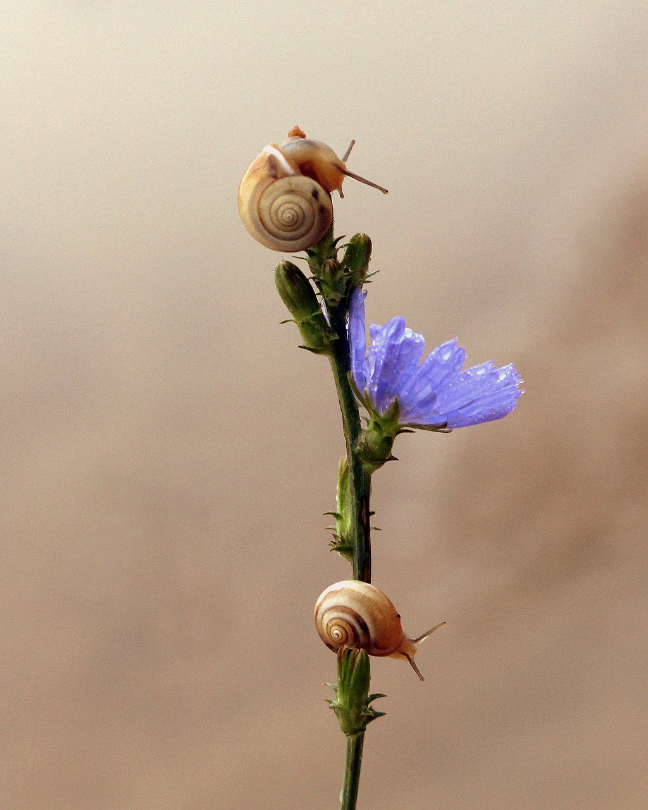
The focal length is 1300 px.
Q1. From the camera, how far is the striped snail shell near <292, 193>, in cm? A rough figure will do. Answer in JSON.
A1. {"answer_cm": 18}

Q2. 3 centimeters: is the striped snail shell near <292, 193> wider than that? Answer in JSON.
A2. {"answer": false}

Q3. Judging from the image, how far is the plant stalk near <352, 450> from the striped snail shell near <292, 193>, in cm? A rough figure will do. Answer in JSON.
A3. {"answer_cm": 4}

